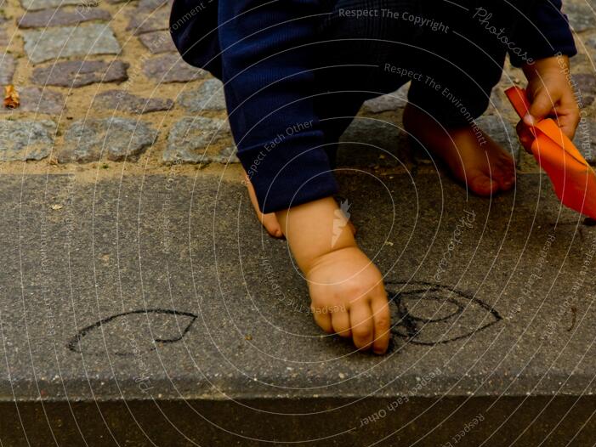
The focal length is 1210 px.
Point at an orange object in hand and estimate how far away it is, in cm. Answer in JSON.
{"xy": [566, 166], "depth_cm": 121.2}
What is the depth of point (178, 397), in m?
1.077
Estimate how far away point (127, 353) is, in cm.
111.2
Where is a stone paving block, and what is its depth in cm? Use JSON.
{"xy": [106, 140], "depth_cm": 144.7}
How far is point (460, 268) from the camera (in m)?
1.217
